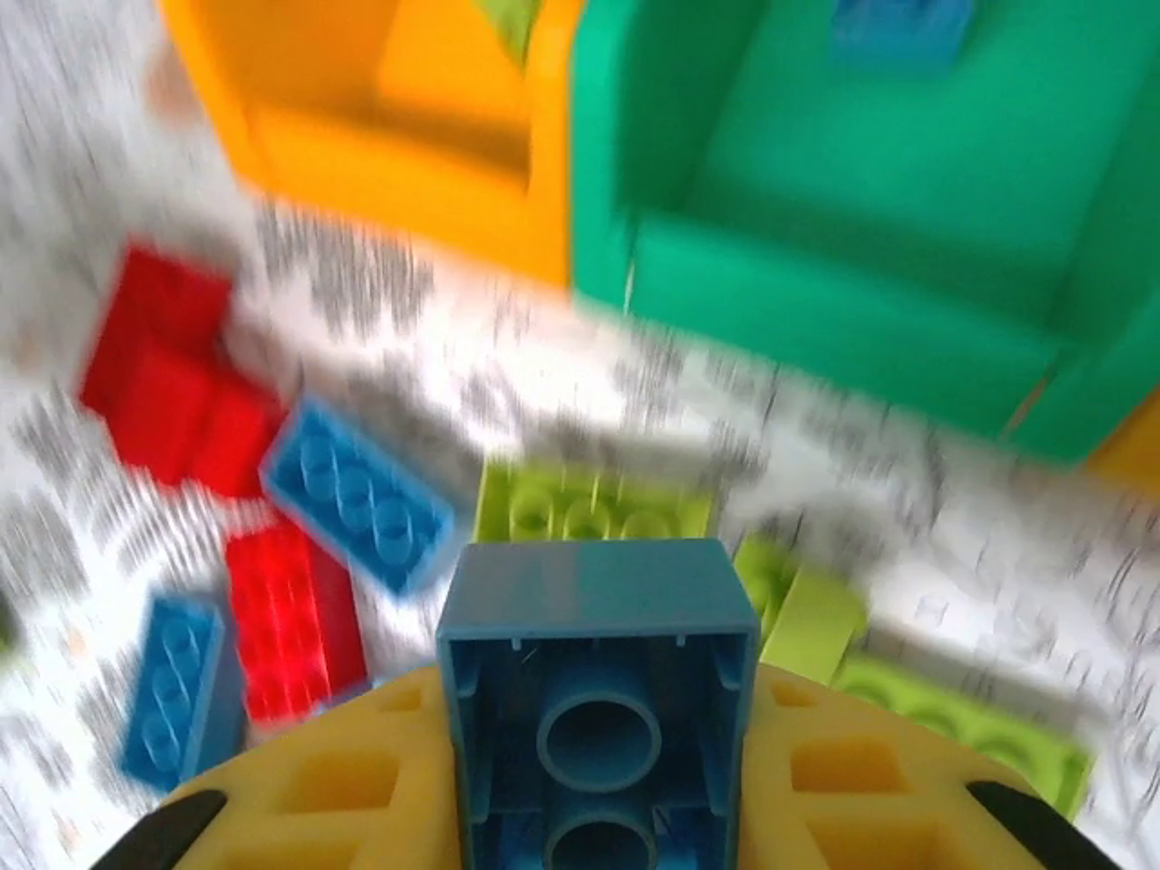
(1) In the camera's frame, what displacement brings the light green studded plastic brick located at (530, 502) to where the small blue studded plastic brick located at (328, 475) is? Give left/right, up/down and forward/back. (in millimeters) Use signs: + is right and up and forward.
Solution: [-64, 6, 22]
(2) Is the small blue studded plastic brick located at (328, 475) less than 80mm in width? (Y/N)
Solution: Y
